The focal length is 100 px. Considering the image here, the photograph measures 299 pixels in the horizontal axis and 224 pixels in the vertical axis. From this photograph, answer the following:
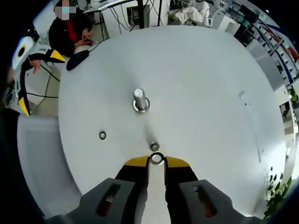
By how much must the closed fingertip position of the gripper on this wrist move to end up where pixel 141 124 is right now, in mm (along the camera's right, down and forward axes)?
(-29, -41, 88)

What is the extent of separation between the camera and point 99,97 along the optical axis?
0.229 metres

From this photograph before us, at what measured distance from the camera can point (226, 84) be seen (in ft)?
0.829

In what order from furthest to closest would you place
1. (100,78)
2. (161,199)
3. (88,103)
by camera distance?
(100,78), (88,103), (161,199)

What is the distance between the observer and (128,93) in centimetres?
23.3

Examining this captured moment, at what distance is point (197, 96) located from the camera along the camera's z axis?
0.768 feet

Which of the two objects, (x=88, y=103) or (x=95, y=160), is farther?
(x=88, y=103)

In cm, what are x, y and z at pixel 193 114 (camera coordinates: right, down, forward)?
(9.6, 0.2, 22.0)

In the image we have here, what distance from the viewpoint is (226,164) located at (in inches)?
7.32

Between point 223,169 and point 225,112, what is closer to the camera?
point 223,169

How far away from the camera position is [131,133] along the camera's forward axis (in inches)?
8.14

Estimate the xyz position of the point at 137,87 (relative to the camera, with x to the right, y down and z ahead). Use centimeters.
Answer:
(-3.9, -6.6, 23.7)

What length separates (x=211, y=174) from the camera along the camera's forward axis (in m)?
0.180

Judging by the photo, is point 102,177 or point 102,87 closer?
point 102,177

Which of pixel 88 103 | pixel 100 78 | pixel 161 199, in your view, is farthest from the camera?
pixel 100 78

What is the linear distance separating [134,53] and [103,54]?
0.121m

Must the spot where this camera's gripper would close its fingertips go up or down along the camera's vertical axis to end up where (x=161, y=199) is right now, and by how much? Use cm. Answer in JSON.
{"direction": "down", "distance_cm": 13.5}

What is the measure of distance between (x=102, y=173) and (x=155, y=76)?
0.911 ft

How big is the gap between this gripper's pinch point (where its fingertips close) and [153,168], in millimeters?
81

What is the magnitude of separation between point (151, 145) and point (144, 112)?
73 millimetres

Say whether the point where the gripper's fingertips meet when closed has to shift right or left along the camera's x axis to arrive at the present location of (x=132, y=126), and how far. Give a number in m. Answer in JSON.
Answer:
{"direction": "left", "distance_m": 0.047}

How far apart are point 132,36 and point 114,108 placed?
0.318 m

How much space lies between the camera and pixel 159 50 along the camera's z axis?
0.914 feet

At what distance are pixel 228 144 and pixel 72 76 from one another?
1.802 ft

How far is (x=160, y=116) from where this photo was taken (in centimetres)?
21.8

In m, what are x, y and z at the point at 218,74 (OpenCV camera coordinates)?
(0.221, -0.135, 0.262)

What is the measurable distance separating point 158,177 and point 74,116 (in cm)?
26.8
